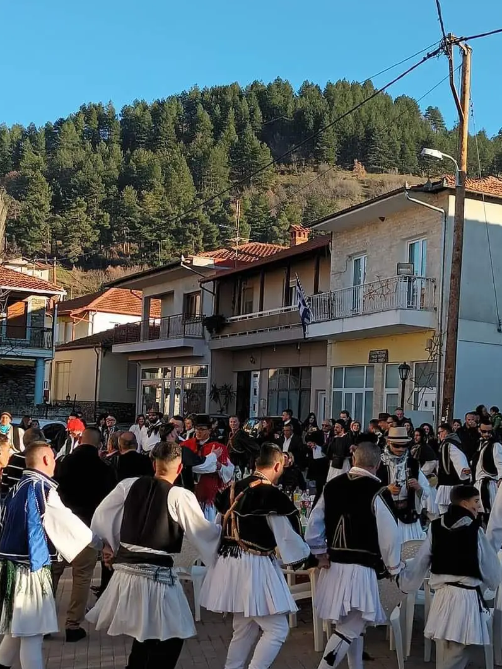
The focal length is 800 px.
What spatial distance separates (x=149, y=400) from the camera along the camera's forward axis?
40030 millimetres

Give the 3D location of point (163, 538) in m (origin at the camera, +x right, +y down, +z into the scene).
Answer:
(-0.55, 1.28, 5.01)

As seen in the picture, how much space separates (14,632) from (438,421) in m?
16.5

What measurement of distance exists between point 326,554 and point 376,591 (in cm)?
41

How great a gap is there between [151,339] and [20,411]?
7086 millimetres

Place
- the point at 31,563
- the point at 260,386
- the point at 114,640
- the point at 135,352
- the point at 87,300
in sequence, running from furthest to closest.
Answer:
the point at 87,300 > the point at 135,352 > the point at 260,386 > the point at 114,640 > the point at 31,563

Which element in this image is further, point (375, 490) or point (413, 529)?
point (413, 529)

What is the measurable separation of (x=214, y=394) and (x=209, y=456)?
24727mm

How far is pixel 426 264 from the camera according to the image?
22313 mm

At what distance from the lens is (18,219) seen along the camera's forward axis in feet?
261

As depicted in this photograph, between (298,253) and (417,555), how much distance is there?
23.6 m

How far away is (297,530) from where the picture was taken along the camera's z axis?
18.3ft

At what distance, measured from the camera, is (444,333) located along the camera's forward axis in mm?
21063

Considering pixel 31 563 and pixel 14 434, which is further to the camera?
pixel 14 434

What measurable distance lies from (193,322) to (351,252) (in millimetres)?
10937

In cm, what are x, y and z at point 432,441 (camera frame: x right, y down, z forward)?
(310, 182, 1373)

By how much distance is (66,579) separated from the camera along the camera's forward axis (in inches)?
365

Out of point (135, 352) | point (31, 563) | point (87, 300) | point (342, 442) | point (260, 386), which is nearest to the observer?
point (31, 563)

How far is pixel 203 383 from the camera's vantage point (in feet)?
114

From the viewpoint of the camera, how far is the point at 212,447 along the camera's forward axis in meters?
9.40

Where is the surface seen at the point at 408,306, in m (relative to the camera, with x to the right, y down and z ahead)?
(4.20, -0.74, 21.62)

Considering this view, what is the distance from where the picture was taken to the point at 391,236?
941 inches

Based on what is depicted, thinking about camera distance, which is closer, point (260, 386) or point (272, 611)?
point (272, 611)
